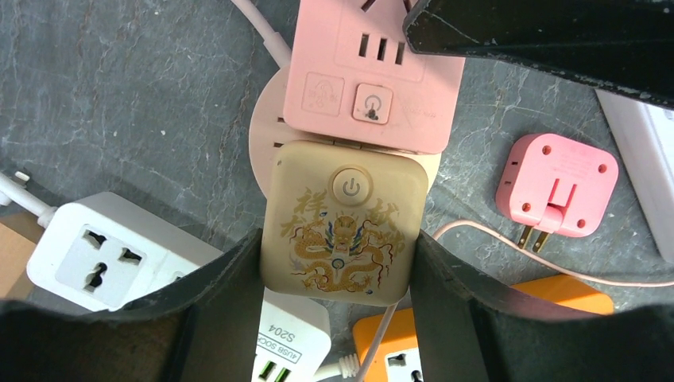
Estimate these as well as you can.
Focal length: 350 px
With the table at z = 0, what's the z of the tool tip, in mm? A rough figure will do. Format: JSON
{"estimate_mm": 63}
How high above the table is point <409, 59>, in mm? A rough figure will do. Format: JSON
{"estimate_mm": 87}
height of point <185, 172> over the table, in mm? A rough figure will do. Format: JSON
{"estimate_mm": 0}
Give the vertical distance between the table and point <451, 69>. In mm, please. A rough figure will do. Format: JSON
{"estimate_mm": 87}
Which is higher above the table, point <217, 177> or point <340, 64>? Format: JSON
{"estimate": "point <340, 64>"}
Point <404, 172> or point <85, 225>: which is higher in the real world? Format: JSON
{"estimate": "point <404, 172>"}
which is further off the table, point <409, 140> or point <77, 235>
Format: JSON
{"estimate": "point <409, 140>"}
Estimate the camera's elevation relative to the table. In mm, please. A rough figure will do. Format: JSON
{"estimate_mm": 207}
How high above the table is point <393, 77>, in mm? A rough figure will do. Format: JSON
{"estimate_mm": 87}
